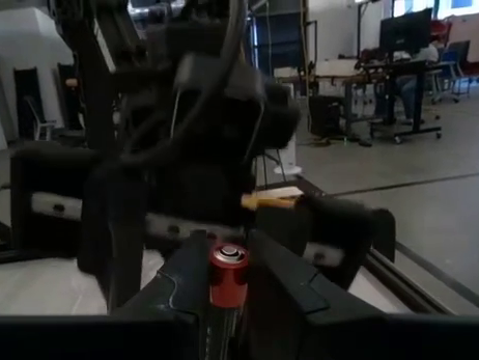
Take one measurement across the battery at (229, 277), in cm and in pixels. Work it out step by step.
Real size ≈ 1.8 cm
Edge pixels: (229, 244), (229, 307)
Apparent size = 307 - 244 = 63 px
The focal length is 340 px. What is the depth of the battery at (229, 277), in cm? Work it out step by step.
Depth = focal length * real size / apparent size = 340 * 1.8 / 63 = 9.7 cm
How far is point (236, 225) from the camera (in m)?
0.188
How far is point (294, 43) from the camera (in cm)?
506.7
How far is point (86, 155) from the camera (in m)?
0.174
